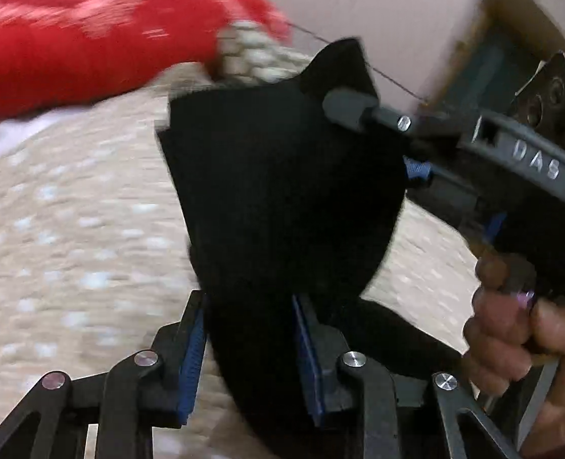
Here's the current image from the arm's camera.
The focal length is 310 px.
Can you tell how far the red pillow at (x=40, y=39) is from the camera? Report lengths in centimeters.
23.7
Can you tell how far the spot at pixel (x=115, y=248) is from the camera? Report lengths in centimeters.
22.8
Can you tell how far the spot at pixel (x=470, y=151) is from the camera? Report lengths in centimeters.
8.6
Can you tell how far the spot at pixel (x=13, y=37) is from the camera? Report lengths in centimeters.
20.1
Can you tell how far the spot at pixel (x=75, y=162) is from the camera? Report lengths in centimeters.
26.4
Can you tell how far the spot at pixel (x=369, y=413) is from the camera? Report lengths in centimeters.
5.8
